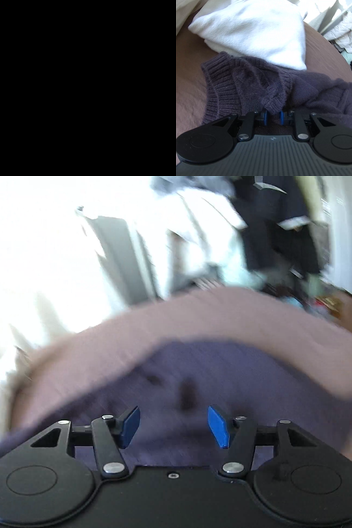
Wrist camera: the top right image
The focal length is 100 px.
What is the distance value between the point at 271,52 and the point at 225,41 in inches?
3.32

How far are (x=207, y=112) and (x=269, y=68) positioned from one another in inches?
4.36

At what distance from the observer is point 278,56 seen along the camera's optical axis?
0.186 m

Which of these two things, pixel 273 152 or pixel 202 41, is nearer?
pixel 273 152

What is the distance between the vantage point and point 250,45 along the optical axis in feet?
0.541

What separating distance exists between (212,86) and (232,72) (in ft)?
0.115

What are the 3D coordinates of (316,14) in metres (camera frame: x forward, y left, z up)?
(0.616, -0.425, 0.624)

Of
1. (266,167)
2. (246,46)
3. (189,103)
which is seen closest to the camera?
(266,167)

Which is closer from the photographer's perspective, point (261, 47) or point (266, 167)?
point (266, 167)

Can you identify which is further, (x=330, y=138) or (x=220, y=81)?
(x=220, y=81)

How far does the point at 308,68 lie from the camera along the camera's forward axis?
11.70 inches

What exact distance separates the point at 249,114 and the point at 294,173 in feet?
0.232

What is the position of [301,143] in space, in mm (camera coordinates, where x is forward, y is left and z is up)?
(53, -22, -34)

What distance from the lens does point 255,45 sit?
168 mm

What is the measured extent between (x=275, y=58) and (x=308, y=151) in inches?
6.48

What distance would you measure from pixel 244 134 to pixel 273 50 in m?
0.157

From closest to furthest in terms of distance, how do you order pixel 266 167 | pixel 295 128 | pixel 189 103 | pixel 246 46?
pixel 266 167 < pixel 295 128 < pixel 189 103 < pixel 246 46

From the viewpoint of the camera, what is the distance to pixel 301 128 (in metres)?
0.069

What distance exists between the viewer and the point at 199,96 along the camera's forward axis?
13.0cm

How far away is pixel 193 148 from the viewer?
4.5cm

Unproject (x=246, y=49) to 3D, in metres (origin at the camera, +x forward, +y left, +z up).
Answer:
(0.163, 0.030, 0.065)

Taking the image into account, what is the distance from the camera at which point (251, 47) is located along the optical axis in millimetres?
166

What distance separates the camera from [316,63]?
34.0 cm
